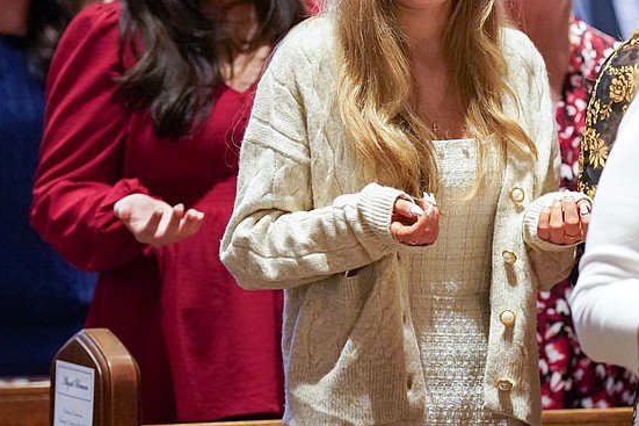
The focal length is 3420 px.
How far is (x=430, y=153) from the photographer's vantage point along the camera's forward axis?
154 inches

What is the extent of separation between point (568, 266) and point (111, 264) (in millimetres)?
947

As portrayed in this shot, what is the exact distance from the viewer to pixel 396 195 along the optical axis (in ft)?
11.7

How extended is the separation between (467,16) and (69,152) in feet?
2.91

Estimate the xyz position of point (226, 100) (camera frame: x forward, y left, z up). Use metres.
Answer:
(4.81, 0.13, 0.16)

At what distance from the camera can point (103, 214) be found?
4618 mm

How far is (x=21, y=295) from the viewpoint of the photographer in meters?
5.90

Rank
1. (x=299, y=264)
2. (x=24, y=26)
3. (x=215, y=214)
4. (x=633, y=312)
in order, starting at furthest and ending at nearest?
(x=24, y=26) > (x=215, y=214) > (x=299, y=264) > (x=633, y=312)

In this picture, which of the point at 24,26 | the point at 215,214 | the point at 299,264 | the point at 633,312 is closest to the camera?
the point at 633,312

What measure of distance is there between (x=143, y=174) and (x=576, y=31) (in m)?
1.01

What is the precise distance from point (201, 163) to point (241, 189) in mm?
801

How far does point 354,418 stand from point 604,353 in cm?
69

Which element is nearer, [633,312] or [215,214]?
[633,312]

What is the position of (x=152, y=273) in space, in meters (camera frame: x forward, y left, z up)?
(4.83, 0.24, -0.09)

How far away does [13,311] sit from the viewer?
19.4ft

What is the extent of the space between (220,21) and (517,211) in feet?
4.06

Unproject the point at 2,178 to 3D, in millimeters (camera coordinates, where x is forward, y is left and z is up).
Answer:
(5929, 548, 60)

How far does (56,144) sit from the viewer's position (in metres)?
4.88

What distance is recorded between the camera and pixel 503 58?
4126 mm

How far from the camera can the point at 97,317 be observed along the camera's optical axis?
16.0 feet

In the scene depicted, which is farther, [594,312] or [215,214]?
[215,214]

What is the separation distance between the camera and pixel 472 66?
410 cm
